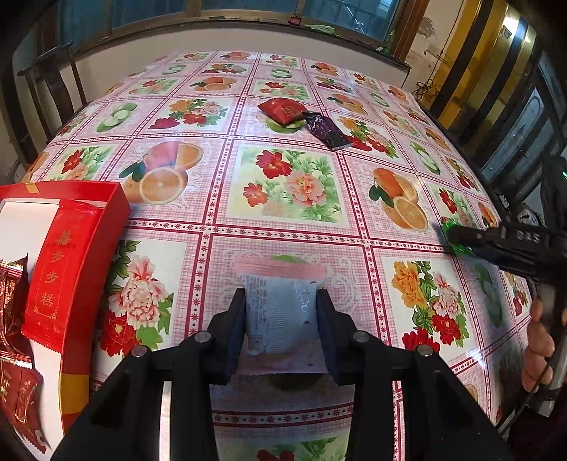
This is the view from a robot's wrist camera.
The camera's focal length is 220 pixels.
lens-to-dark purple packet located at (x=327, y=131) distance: 22.9 cm.
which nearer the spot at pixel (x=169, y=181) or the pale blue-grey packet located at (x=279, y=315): The pale blue-grey packet located at (x=279, y=315).
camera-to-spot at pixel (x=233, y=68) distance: 36.5 cm.
